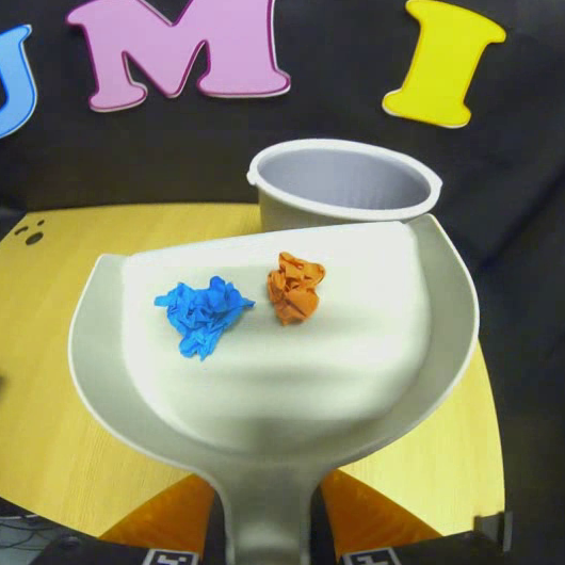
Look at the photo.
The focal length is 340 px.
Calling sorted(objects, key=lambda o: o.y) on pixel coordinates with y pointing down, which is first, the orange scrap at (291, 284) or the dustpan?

the orange scrap

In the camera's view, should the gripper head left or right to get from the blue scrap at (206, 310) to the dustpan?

right

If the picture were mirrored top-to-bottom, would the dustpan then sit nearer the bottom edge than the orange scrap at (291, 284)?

no

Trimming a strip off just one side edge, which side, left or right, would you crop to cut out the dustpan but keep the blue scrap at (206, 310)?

right

